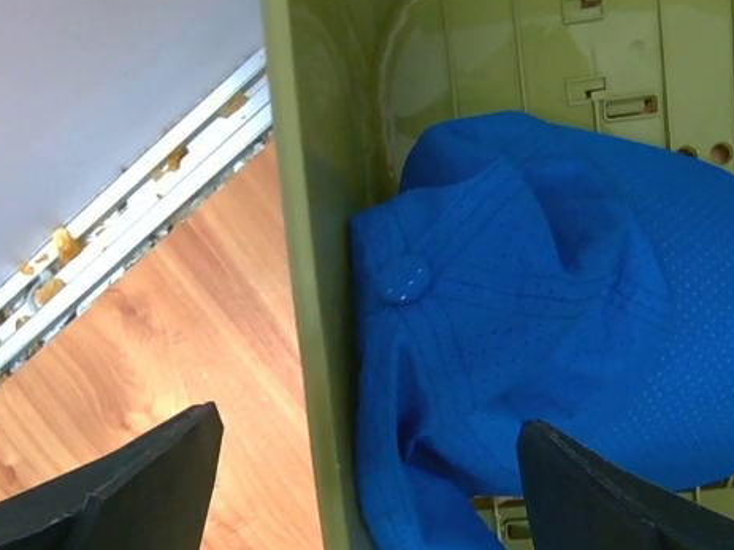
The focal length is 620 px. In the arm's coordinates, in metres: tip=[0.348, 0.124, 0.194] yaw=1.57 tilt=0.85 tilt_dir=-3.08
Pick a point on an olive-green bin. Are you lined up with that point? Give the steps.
Olive-green bin: at (731, 65)
Where the gripper would land, going straight down: (372, 419)
Gap right in the image ≈ 0.154 m
Gap up in the image ≈ 0.152 m
Image right, in the arm's axes = (cos(yaw), sin(yaw)) = (cos(1.57), sin(1.57)) = (0.001, 1.000)
Image up, in the arm's axes = (-sin(yaw), cos(yaw)) = (-1.000, 0.001)
Move = gap right * image right + gap up * image up = 0.154 * (0.001, 1.000) + 0.152 * (-1.000, 0.001) = (-0.152, 0.154) m
Target = tip + move = (0.348, 0.124) + (-0.152, 0.154) = (0.196, 0.278) m
Distance to move = sqrt((-0.152)^2 + 0.154^2) = 0.216 m
Lined up (within 0.02 m)? 0.216 >= 0.02, so no
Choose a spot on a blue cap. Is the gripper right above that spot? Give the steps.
Blue cap: at (601, 287)
Where the gripper would land, going straight down: (372, 419)
Gap right in the image ≈ 0.066 m
Gap up in the image ≈ 0.038 m
Image right, in the arm's axes = (cos(yaw), sin(yaw)) = (cos(1.57), sin(1.57)) = (0.001, 1.000)
Image up, in the arm's axes = (-sin(yaw), cos(yaw)) = (-1.000, 0.001)
Move = gap right * image right + gap up * image up = 0.066 * (0.001, 1.000) + 0.038 * (-1.000, 0.001) = (-0.038, 0.066) m
Target = tip + move = (0.348, 0.124) + (-0.038, 0.066) = (0.310, 0.190) m
Distance to move = sqrt((-0.038)^2 + 0.066^2) = 0.076 m
Lined up (within 0.02 m)? 0.076 >= 0.02, so no
